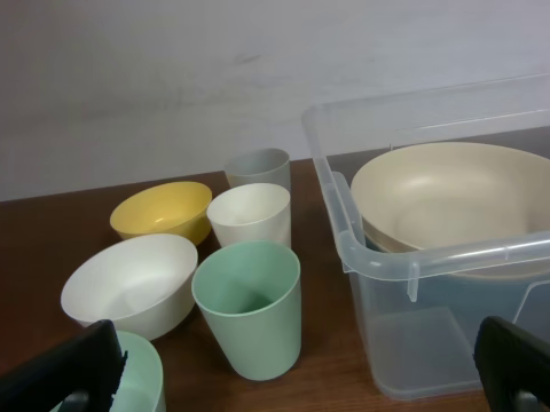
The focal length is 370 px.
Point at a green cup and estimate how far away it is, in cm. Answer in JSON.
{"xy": [246, 287], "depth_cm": 29.6}
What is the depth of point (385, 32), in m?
0.53
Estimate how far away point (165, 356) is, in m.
0.30
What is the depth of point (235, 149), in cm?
60.3
